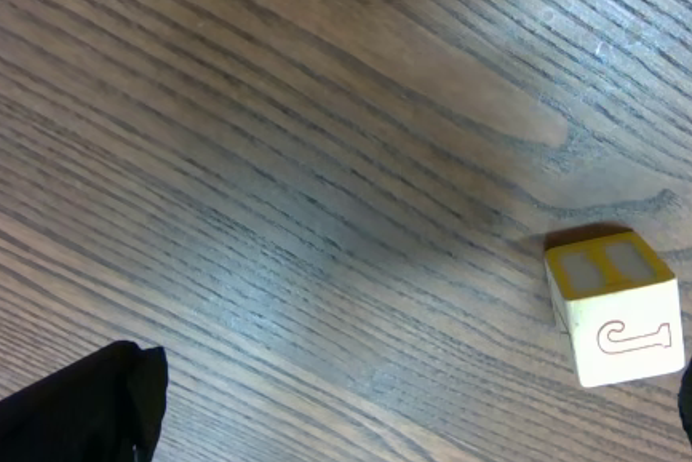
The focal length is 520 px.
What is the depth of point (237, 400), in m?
0.195
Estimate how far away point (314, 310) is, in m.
0.179
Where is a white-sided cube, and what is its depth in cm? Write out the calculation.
Position in the image: (612, 282)
Edge pixels: (603, 237), (633, 379)
Size in the image = sqrt((633 - 603)^2 + (379 - 237)^2) = 145 px
Physical size: about 4.2 cm
Depth = focal length * physical size / size in the image = 520 * 4.2 / 145 = 15.1 cm
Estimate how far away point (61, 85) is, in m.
0.155
